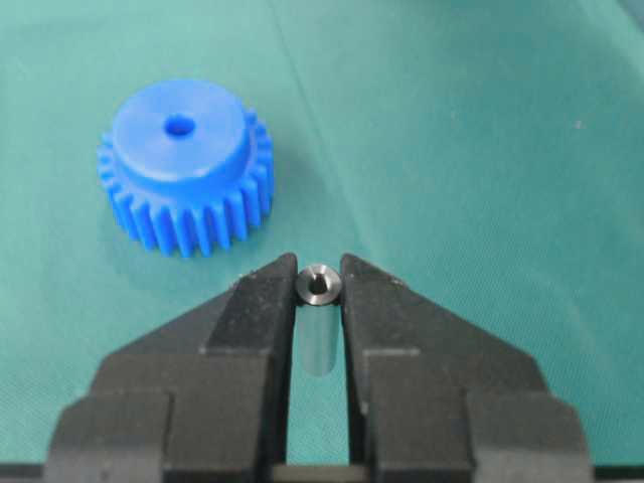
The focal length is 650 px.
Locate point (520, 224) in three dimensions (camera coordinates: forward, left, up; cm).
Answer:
(31.3, -9.7, 1.3)

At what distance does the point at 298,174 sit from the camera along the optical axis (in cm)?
33.0

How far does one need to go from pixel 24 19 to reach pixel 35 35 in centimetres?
1.9

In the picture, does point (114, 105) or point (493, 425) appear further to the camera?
point (114, 105)

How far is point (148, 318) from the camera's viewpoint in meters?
0.28

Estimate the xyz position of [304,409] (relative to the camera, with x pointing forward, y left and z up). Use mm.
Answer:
(260, 5, -63)

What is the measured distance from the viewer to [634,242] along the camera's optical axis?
30.8 centimetres

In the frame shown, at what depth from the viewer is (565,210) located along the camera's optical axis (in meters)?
0.32

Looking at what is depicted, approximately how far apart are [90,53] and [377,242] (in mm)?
209

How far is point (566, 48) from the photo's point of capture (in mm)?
389

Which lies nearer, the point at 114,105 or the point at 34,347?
the point at 34,347

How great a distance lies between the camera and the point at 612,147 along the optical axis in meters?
0.34

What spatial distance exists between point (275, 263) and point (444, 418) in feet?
0.22

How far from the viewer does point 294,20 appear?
40.2cm

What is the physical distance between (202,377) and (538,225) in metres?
0.26

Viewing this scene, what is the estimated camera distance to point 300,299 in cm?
13.8

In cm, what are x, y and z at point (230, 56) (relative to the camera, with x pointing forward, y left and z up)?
(38.2, 5.1, 11.3)

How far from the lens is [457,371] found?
0.09 metres

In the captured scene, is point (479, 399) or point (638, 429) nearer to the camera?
point (479, 399)

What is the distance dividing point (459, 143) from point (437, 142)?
1.2cm

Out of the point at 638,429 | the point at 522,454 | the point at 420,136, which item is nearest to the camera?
the point at 522,454

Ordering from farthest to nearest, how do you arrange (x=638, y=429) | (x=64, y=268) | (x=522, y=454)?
(x=64, y=268)
(x=638, y=429)
(x=522, y=454)
